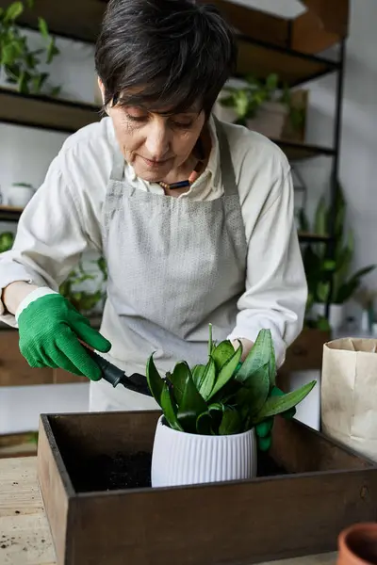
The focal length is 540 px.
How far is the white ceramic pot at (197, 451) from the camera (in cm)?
59.0
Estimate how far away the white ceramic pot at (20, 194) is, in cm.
192.9
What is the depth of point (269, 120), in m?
2.281
